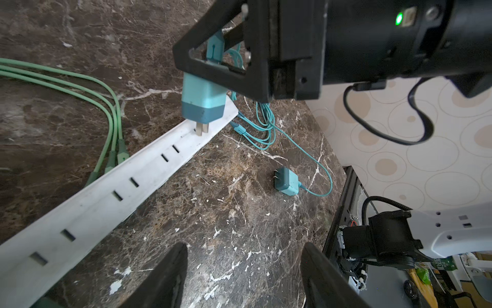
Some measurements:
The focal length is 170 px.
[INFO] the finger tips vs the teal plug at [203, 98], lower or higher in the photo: lower
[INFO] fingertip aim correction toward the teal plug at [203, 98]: left 3 cm and up 6 cm
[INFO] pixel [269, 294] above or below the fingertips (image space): below
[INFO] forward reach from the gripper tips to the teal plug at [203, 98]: 8 cm
